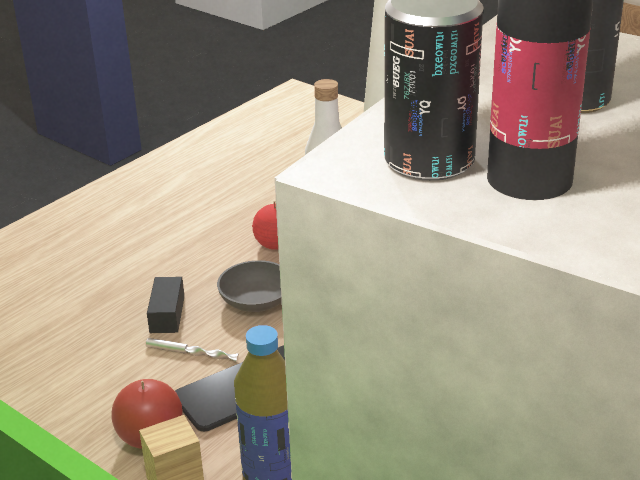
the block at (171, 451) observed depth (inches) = 42.4
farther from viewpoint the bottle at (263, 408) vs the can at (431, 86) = bottle
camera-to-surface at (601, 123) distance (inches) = 33.3
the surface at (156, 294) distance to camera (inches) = 53.5
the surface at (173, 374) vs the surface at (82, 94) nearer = surface at (173, 374)
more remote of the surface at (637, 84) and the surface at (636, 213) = surface at (637, 84)
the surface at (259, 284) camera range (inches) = 55.8
